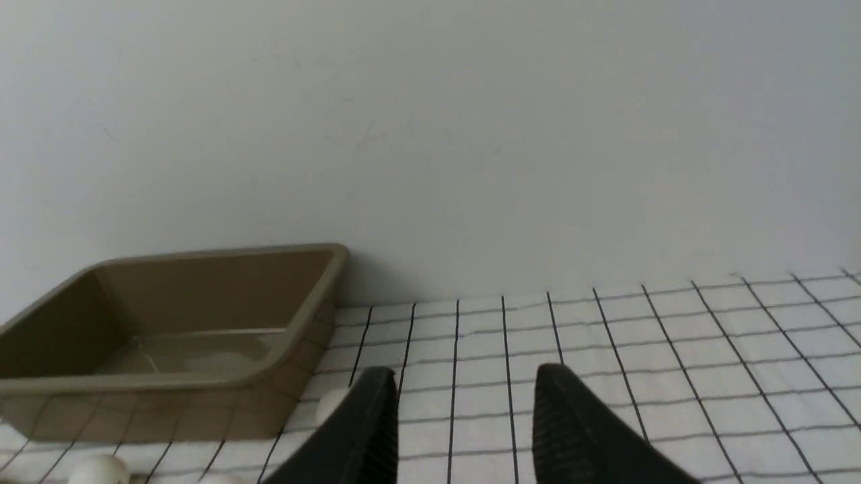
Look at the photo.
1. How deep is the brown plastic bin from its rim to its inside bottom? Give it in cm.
9
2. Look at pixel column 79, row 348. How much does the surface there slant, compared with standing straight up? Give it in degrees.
8
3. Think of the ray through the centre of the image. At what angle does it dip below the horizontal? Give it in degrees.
25
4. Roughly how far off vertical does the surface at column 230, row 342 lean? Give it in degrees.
89
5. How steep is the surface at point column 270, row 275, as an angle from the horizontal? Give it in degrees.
86
